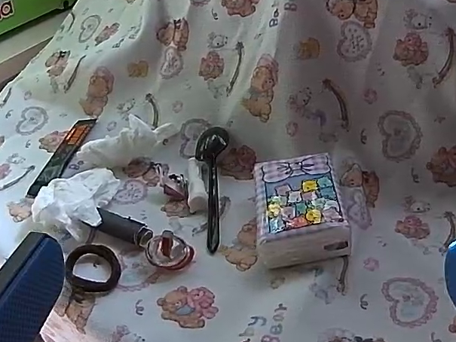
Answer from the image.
Question: Down or up: in the picture, where is the tissue pack @ (304, 222) compared with the black spoon @ (216, 137)?
Answer: down

Question: Horizontally in the photo, is the path from the black spoon @ (216, 137) to the tissue pack @ (304, 222) to the right or to the left?
Answer: right

Question: Given a maximum jaw aperture of 3 cm, is the tissue pack @ (304, 222) narrow enough to be grasped between the jaws? True or false?
Answer: false

